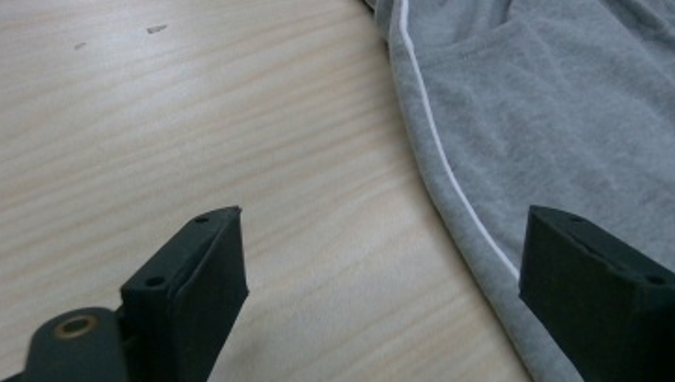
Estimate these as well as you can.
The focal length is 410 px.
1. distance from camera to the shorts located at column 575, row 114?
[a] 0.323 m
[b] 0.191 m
b
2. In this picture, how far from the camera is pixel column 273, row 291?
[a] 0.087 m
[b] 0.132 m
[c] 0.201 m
b
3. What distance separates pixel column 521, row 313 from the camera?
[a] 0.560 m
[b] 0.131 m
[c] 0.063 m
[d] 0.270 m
b
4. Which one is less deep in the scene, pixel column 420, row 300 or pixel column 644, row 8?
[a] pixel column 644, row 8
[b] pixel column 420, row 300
b
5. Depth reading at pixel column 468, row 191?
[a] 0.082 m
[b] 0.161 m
b
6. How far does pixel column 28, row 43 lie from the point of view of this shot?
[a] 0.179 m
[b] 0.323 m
a
